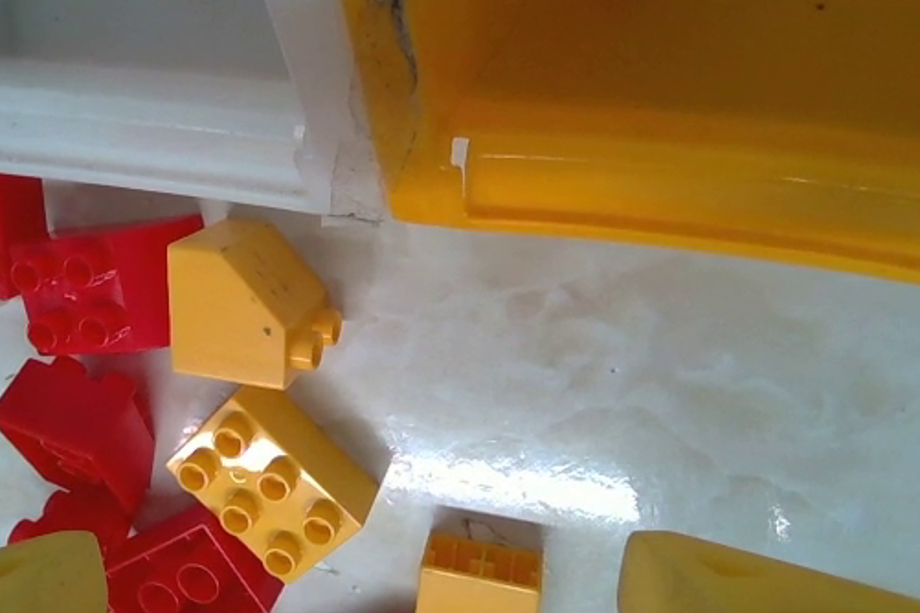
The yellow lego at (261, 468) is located 9.9 centimetres from the end effector's fingertips.
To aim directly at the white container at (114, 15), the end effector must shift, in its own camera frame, up.
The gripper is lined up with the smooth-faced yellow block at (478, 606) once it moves 3.1 centimetres right and 8.3 centimetres down.
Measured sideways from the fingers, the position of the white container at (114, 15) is 6.1 centimetres left.
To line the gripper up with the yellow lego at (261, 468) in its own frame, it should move 2.5 centimetres left and 5.0 centimetres down.
